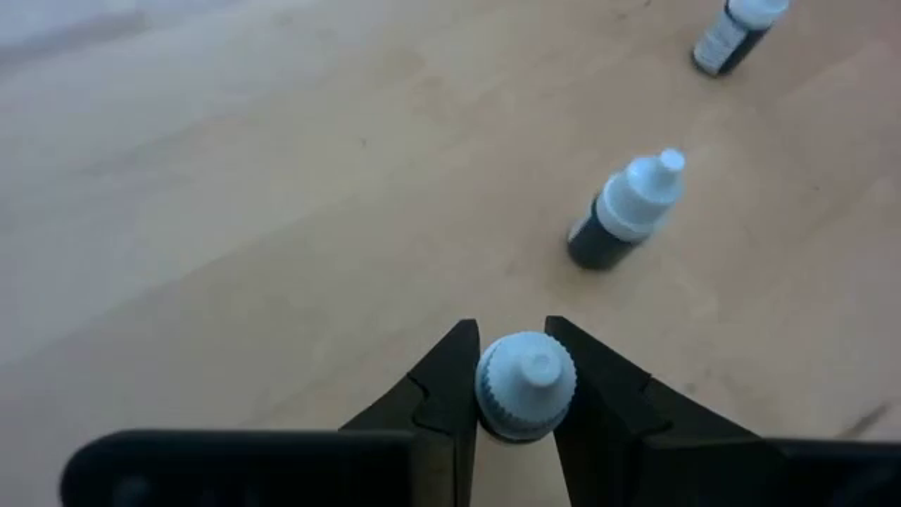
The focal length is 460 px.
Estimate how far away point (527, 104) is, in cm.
17.3
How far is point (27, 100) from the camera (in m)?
0.146
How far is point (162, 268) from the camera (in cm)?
13.2
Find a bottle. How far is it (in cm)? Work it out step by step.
Position in the image: (639, 192)
Edge pixels: (605, 184), (652, 231)
Span in pixels = √((652 − 605)² + (231 − 184)²) = 66 px
True span ≈ 1.7 cm
Depth = focal length × true span / span in pixels = 460 × 1.7 / 66 = 11.8 cm
